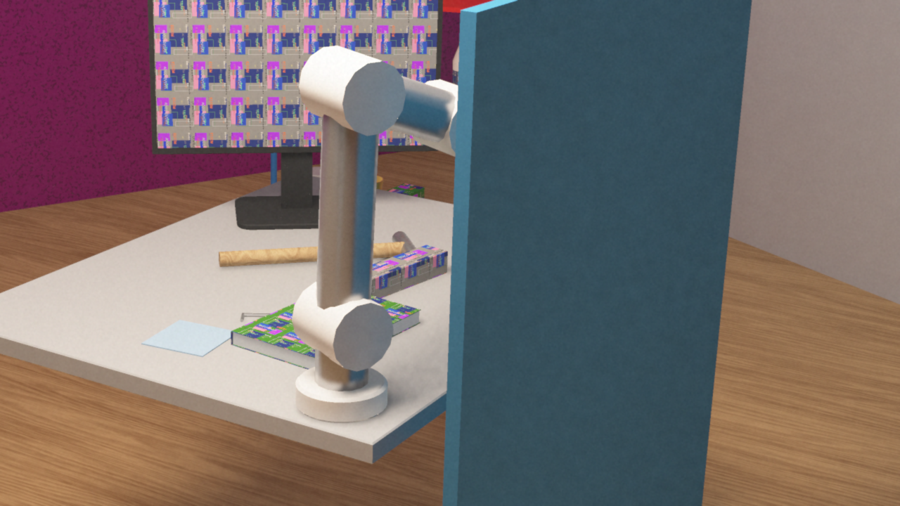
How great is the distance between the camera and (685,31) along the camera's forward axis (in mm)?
2255

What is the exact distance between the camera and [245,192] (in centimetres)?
528.2

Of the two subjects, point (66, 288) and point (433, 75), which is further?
point (433, 75)

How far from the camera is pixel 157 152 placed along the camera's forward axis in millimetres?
2699

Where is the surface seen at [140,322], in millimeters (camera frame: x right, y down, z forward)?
(-455, 103, 2271)

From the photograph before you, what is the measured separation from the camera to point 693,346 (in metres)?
2.575

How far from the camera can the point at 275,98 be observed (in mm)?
2701

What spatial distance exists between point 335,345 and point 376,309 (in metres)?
0.070

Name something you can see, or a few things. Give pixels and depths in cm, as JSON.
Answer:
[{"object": "hammer", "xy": [307, 253], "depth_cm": 252.9}, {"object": "monitor", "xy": [254, 79], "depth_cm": 268.3}]

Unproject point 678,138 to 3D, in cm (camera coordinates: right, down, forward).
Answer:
(34.4, -17.3, 231.6)

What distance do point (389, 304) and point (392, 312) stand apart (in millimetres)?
32

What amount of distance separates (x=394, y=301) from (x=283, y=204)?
471 millimetres

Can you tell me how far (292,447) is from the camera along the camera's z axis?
11.389 ft

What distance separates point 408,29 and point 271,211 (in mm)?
407

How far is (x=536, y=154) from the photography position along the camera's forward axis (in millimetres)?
1878

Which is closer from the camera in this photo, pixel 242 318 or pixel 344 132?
pixel 344 132

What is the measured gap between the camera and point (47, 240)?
4740mm
